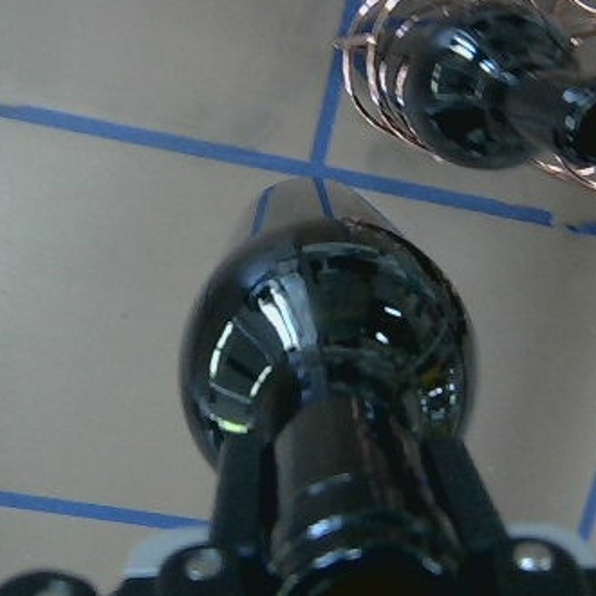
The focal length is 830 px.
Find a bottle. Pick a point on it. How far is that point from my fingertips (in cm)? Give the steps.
Where the fingertips would meet: at (343, 491), depth ≈ 16.0 cm
Bottle: at (490, 91), depth ≈ 31.6 cm
Ahead = object depth - fingertip depth = 31.6 - 16.0 = 15.6 cm
Right of the fingertips ≈ 6.6 cm
Down from the fingertips ≈ -9.3 cm
Total distance = √(ahead² + right² + down²) = √(15.6² + 6.6² + (-9.3)²) = 19.3 cm
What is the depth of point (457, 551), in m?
0.117
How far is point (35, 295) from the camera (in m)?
0.497
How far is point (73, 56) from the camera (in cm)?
47.6
